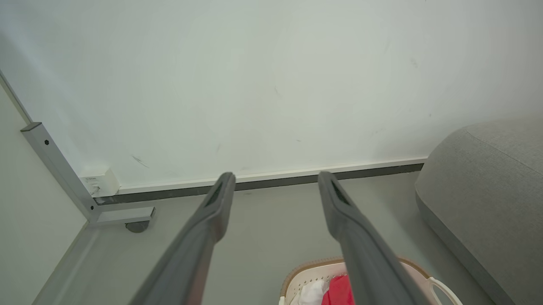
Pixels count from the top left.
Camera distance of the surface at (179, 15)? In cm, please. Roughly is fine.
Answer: 49 cm.
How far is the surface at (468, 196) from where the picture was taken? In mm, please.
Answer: 457 mm.
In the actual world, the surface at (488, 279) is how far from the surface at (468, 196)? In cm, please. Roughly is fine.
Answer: 19 cm.
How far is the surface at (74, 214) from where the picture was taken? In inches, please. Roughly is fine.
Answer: 22 in.
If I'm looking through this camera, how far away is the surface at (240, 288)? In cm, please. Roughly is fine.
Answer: 52 cm.
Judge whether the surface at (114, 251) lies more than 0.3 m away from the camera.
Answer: Yep.
